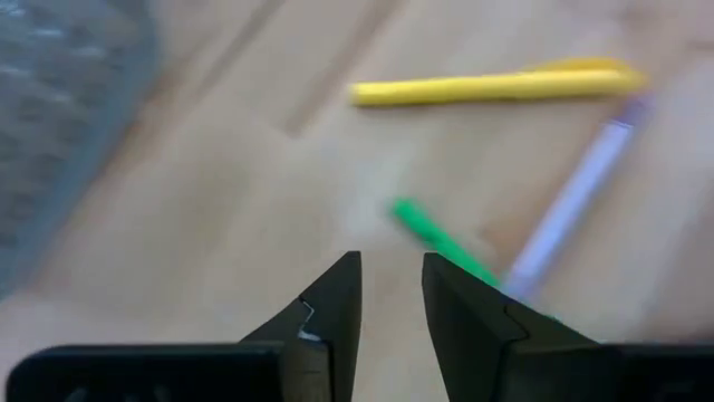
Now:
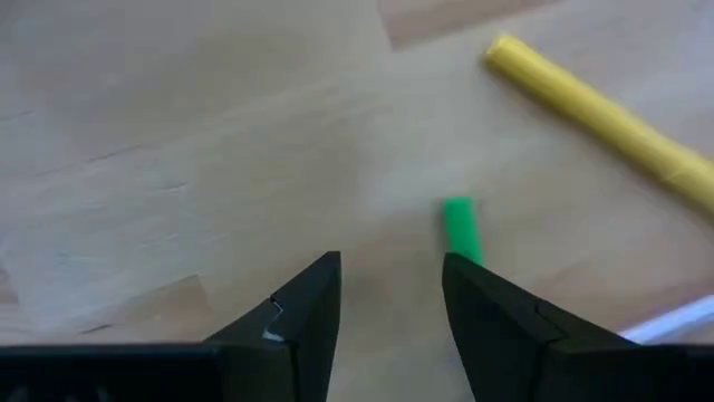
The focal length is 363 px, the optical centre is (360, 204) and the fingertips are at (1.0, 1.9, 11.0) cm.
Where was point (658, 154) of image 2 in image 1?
[501, 86]
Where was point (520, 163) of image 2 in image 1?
[426, 150]
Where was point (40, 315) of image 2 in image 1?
out of view
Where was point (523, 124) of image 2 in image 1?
[412, 125]
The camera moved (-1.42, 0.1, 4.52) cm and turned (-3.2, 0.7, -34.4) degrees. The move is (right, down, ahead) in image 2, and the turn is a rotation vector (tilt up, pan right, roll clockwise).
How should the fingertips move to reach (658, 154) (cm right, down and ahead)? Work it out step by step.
In image 1: (501, 86)
Lens distortion: small
With the camera's turn undone = (501, 86) rotated by (3.2, -0.7, 34.4) degrees = (546, 166)
Shift in x = 546 - 658 = -112 px
Pixels from centre = 546 - 360 = 186 px
Depth = (focal length * move right - pixels from centre * move ahead) / shift = (363 * (-1.42) - 186 * 4.52) / (-112) = (-515.46 - 840.72) / (-112) = -1356.18 / (-112) = 12.1 cm
Right of the camera ≈ 10.1 cm
Down from the camera ≈ -1.7 cm
From the fingertips = (right, down, depth) - fingertips = (10.1, -1.7, 12.1) - (1.0, 1.9, 11.0) = (9.1, -3.6, 1.1) cm
Would the fingertips close on that exact spot? no
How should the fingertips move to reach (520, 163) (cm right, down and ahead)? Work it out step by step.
In image 1: (426, 150)
Lens distortion: small
With the camera's turn undone = (426, 150) rotated by (3.2, -0.7, 34.4) degrees = (447, 176)
Shift in x = 447 - 520 = -73 px
Pixels from centre = 447 - 360 = 87 px
Depth = (focal length * move right - pixels from centre * move ahead) / shift = (363 * (-1.42) - 87 * 4.52) / (-73) = (-515.46 - 393.24) / (-73) = -908.7 / (-73) = 12.4 cm
Right of the camera = (x - centre x) * depth / focal length = (520 - 360) * 12.4 / 363 = 5.5 cm
Down from the camera = (y - centre y) * depth / focal length = (163 - 204) * 12.4 / 363 = -1.4 cm
From the fingertips = (right, down, depth) - fingertips = (5.5, -1.4, 12.4) - (1.0, 1.9, 11.0) = (4.5, -3.3, 1.4) cm
Would the fingertips close on that exact spot? no
